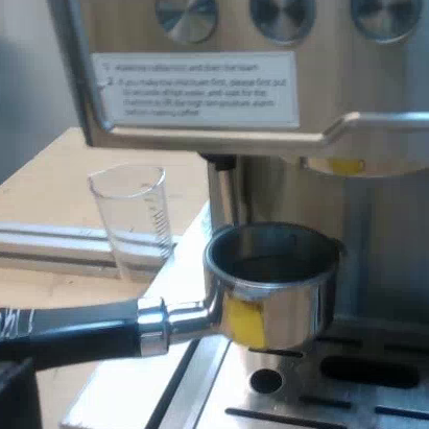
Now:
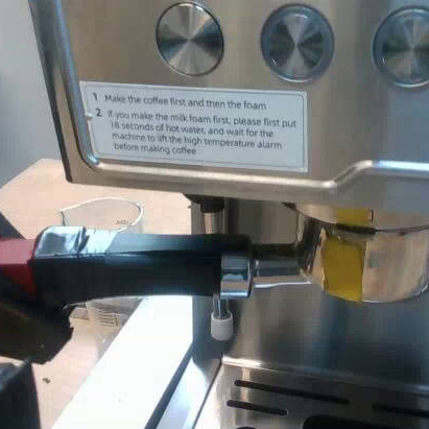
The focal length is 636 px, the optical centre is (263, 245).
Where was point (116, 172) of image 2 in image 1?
[129, 136]
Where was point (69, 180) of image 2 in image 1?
[89, 144]
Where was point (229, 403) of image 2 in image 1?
[250, 348]
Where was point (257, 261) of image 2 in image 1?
moved
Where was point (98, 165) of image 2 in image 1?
[113, 130]
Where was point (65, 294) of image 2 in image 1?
moved
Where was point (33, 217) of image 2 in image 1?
[68, 183]
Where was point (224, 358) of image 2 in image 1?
hidden
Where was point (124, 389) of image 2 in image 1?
hidden
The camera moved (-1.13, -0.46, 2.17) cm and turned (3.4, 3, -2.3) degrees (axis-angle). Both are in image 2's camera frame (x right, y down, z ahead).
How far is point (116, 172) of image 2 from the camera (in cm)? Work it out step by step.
In image 1: (129, 136)
Lens distortion: small
Corrected for the turn = (129, 136) rotated by (-3.4, -3, 2.3) degrees = (99, 167)
Parallax in x = 99 - 116 = -17 px
Pixels from centre = 99 - 263 = -164 px
Depth = (focal length * move right - pixels from centre * move ahead) / parallax = (636 * (-1.13) - (-164) * 2.17) / (-17) = (-718.68 - (-355.88)) / (-17) = -362.8 / (-17) = 21.3 cm
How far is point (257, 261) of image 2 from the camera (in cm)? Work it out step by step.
In image 1: it moved, so can't triangulate
Estimated depth: about 25.2 cm
